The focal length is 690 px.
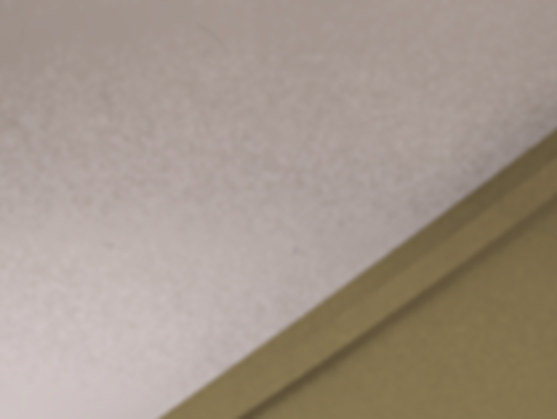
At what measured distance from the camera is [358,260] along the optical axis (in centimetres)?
12.6

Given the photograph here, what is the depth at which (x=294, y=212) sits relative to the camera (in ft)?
0.404

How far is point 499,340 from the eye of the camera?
0.126 m

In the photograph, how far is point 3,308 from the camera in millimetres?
135
